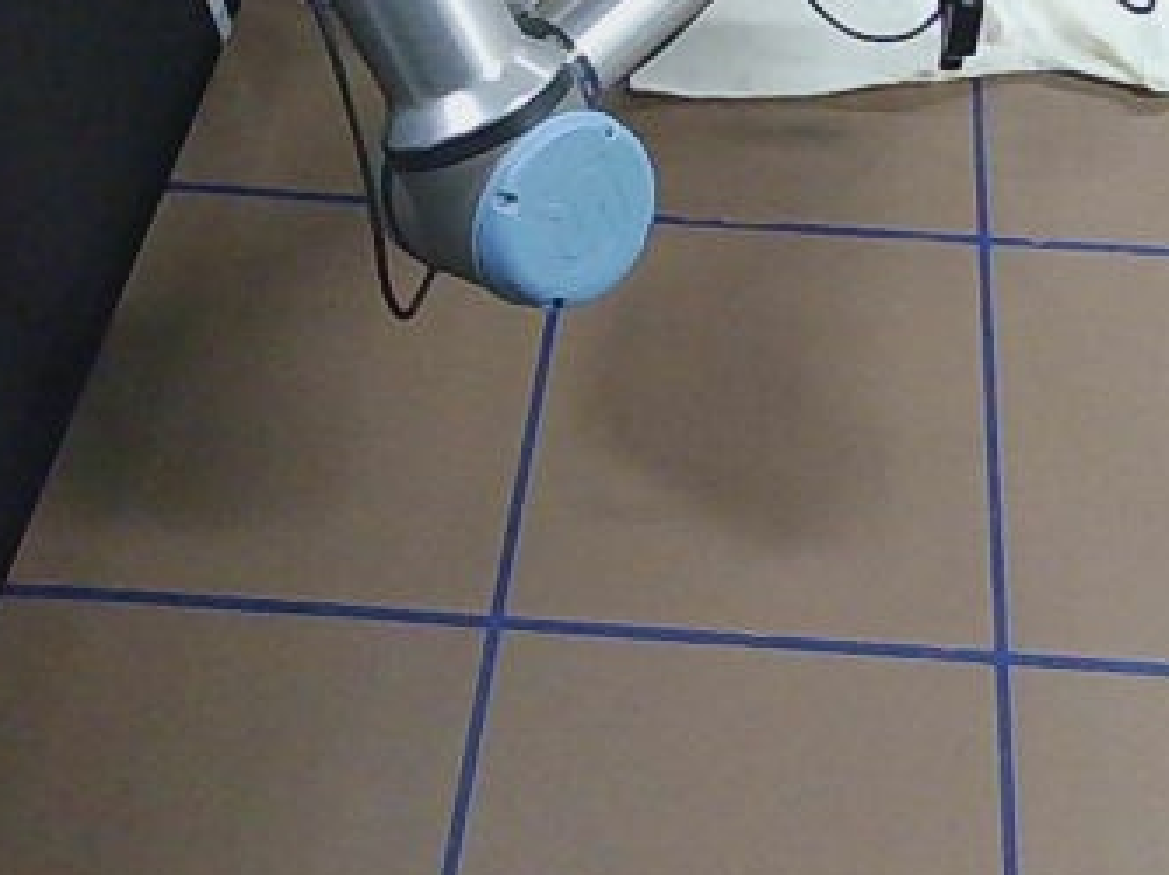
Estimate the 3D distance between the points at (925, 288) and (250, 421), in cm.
61.5
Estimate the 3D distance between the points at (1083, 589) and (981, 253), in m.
0.34
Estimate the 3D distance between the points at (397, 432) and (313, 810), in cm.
30.8
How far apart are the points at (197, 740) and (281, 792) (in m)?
0.08
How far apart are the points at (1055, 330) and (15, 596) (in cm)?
90.4
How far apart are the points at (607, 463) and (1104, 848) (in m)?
0.48
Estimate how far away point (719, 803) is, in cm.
94.6
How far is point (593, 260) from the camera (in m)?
0.75
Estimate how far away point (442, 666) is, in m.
1.00
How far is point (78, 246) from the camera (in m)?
1.22
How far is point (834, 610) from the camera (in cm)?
103.0
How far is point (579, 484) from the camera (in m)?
1.09
